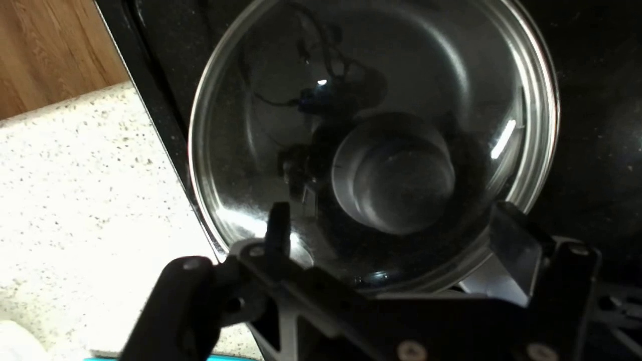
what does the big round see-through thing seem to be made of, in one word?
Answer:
glass
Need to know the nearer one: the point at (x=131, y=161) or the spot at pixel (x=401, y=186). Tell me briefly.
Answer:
Looks like the spot at pixel (x=401, y=186).
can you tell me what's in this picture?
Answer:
a black gripper is over a round, clear glass lid-like object with a shiny rim on a glossy black surface, next to a speckled pale countertop with a bit of wood-look brown in the corner.
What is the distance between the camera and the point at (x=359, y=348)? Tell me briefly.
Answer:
0.073 meters or so.
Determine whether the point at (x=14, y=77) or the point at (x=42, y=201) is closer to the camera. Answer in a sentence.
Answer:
That's the point at (x=42, y=201).
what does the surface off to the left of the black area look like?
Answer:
it's a pale, off-white surface with small dark speckles, like a countertop.
